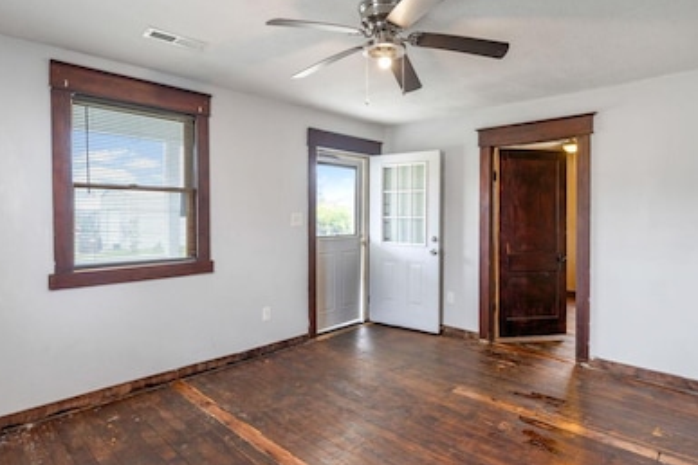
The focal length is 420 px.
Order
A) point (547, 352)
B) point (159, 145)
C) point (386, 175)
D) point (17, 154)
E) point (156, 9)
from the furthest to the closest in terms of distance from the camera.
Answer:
point (386, 175) → point (547, 352) → point (159, 145) → point (17, 154) → point (156, 9)

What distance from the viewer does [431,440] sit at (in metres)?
2.46

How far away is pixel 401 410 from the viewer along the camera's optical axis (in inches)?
113

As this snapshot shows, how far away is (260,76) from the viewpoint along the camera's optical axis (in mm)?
3355

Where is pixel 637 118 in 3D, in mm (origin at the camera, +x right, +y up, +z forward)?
(2419, 956, 3384)

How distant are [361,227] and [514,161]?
1.95 meters

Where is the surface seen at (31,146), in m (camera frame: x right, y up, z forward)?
(-2.04, 0.55, 2.77)

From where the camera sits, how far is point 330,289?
487cm

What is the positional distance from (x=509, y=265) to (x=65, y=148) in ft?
13.2

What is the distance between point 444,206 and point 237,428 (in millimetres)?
3100

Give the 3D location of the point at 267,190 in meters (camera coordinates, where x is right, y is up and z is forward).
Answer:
(-0.77, 0.41, 4.06)

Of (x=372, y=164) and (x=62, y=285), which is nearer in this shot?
(x=62, y=285)

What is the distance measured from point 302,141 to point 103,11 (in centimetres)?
219

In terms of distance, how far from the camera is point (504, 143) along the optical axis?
4.16 meters

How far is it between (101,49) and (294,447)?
2859 millimetres

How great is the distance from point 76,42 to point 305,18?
1.56 metres

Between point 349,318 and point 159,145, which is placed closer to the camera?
point 159,145

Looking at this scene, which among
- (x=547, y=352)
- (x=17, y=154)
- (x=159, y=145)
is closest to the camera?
(x=17, y=154)

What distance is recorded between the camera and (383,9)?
2.03 metres

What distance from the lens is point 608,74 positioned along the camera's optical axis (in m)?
3.23

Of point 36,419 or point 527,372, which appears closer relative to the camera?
point 36,419

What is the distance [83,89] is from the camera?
2943 mm

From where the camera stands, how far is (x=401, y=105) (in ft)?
13.6
